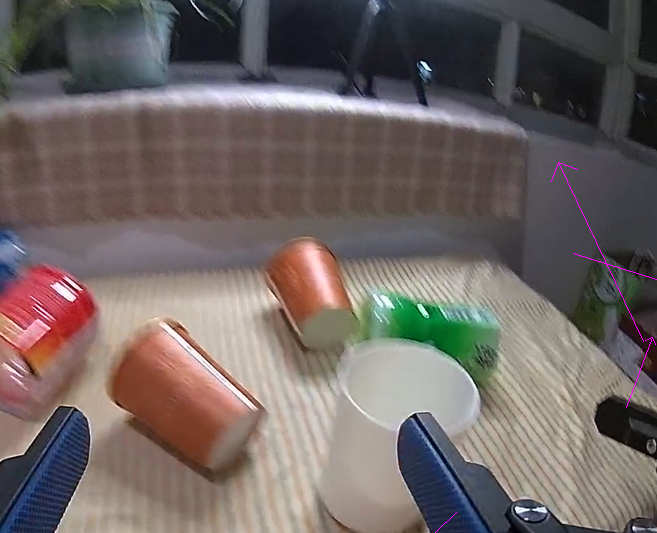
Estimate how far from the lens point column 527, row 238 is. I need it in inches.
27.3 inches
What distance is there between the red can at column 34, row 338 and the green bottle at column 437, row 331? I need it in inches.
11.5 inches
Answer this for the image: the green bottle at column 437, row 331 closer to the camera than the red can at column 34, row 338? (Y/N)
N
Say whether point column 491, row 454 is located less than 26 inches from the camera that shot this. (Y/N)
Y
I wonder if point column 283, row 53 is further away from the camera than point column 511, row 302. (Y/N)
Y
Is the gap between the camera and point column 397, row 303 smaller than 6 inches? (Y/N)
N
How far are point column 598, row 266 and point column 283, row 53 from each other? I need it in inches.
36.5 inches
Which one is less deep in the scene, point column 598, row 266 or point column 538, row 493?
Point column 538, row 493
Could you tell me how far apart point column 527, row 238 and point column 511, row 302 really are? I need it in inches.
9.1 inches
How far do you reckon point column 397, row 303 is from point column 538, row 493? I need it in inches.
7.2 inches
